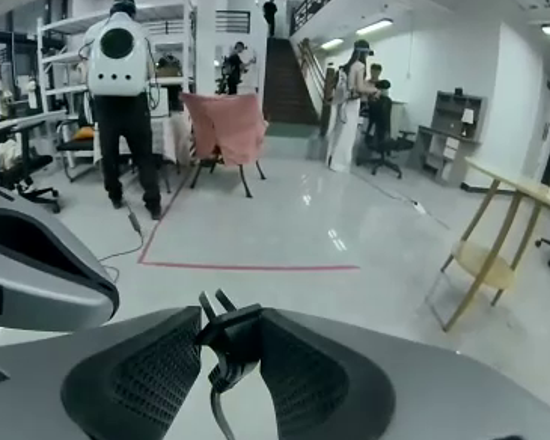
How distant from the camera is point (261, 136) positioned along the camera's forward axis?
189.3 cm

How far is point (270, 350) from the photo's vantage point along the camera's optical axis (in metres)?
0.099

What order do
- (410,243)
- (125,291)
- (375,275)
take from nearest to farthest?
1. (125,291)
2. (375,275)
3. (410,243)

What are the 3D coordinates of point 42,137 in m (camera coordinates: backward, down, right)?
(-2.014, -1.075, -3.145)

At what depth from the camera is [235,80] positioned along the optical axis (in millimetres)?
4011

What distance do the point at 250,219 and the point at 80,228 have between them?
47.41 inches

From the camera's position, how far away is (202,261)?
3.876ft

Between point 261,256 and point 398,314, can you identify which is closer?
point 398,314

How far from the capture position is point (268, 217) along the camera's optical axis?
167.7cm

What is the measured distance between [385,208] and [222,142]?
1.551 m

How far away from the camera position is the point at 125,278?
0.974 metres

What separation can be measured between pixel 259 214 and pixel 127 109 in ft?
3.929

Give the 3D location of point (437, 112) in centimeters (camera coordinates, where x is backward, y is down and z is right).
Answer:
(-312.7, -163.4, 268.1)

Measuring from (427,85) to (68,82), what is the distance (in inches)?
218.40

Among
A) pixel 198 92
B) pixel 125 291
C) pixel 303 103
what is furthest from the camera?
pixel 303 103

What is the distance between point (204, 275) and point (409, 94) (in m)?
4.587

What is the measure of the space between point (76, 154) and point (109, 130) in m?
1.552

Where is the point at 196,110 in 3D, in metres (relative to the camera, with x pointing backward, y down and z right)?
(-1.530, -0.829, -0.579)

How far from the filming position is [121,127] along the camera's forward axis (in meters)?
1.233

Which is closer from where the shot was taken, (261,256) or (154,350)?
(154,350)

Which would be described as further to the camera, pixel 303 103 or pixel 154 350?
pixel 303 103

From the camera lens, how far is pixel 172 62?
1986mm

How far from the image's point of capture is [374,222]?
1.806 metres
